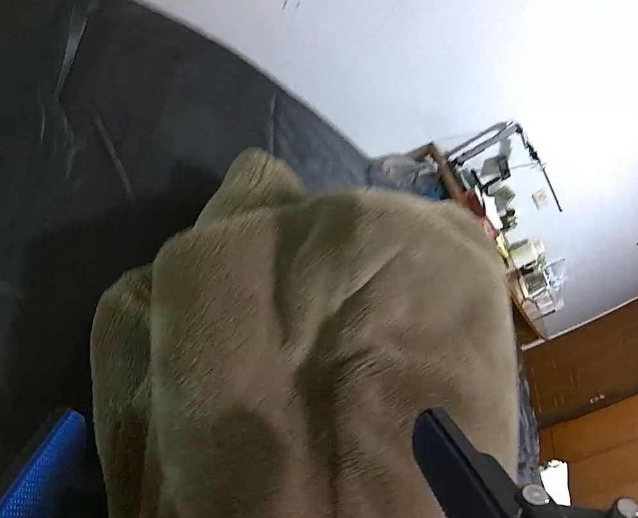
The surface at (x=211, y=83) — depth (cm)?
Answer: 25.8cm.
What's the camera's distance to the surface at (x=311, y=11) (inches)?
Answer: It's about 51.5in away.
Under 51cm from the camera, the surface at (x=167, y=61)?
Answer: yes
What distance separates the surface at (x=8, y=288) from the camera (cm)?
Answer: The camera is 10.2cm from the surface at (x=8, y=288).
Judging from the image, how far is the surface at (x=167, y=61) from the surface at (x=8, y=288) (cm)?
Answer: It's about 19.6cm.
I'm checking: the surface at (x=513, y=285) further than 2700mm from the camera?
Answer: no
